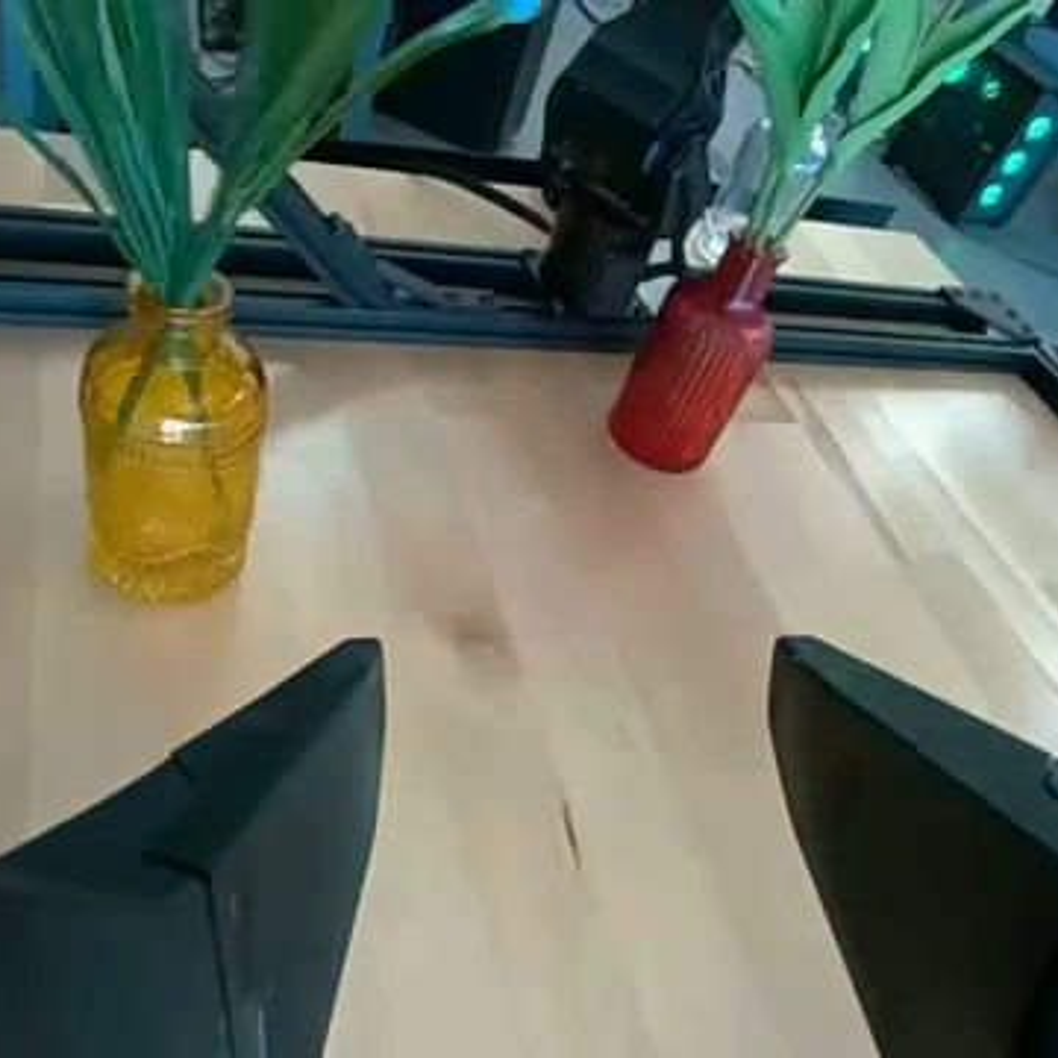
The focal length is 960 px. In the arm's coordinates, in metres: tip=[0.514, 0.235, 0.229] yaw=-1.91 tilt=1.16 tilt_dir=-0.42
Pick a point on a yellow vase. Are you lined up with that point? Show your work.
Yellow vase: pixel (174, 442)
Where the gripper would land if lowered vertically: below the picture
Error right in the picture ≈ -0.089 m
Error up in the picture ≈ 0.178 m
Picture right, in the arm's axes = (cos(yaw), sin(yaw)) = (cos(-1.91), sin(-1.91)) = (-0.333, -0.943)
Picture up, in the arm's axes = (-sin(yaw), cos(yaw)) = (0.943, -0.333)
Move = error right × picture right + error up × picture up = -0.089 × (-0.333, -0.943) + 0.178 × (0.943, -0.333) = (0.197, 0.025) m
Target = tip + move = (0.514, 0.235) + (0.197, 0.025) = (0.711, 0.260) m
Distance to move = √(0.197² + 0.025²) = 0.199 m
Lined up (within 0.02 m)? 0.199 ≥ 0.02, so no
